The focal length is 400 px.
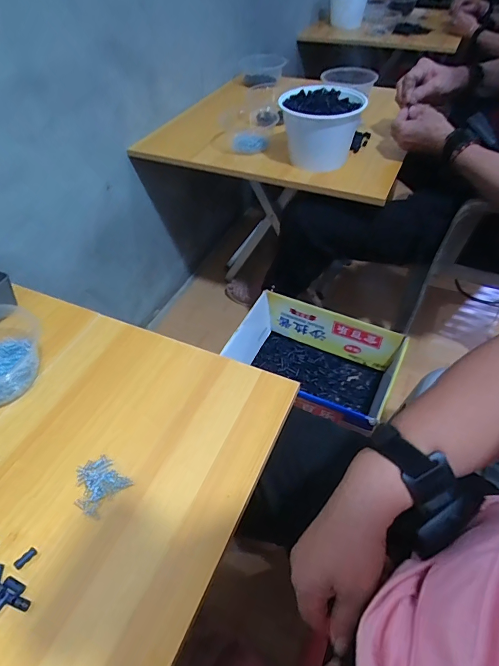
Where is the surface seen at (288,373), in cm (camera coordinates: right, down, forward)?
(10.5, 11.0, 107.5)

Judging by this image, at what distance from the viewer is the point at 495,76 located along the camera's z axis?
32.25 inches

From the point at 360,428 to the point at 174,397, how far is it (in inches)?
19.86

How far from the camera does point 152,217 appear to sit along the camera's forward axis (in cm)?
105.2

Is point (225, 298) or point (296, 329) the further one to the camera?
point (225, 298)

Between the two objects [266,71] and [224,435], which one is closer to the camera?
[224,435]

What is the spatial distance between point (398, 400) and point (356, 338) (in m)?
0.205

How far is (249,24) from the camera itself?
113.3cm

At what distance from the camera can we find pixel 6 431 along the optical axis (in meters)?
0.439

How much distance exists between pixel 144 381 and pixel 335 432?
0.790 ft

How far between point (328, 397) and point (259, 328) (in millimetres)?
267

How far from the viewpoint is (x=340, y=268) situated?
1325mm

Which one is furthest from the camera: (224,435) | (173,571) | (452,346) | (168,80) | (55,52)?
(452,346)

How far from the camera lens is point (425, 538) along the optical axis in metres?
0.310

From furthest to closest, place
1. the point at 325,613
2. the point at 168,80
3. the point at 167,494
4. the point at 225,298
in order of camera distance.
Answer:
1. the point at 225,298
2. the point at 168,80
3. the point at 167,494
4. the point at 325,613

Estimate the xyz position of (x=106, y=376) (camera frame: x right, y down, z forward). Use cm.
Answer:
(-17.2, 5.2, 47.9)

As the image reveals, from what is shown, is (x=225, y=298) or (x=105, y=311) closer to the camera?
(x=105, y=311)

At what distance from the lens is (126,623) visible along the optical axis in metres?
0.324

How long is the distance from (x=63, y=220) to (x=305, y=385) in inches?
26.80

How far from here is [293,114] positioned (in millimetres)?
739

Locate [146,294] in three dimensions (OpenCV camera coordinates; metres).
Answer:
(-0.309, -0.115, 1.200)

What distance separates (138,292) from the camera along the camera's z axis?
116.9cm

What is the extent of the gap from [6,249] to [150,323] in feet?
1.945
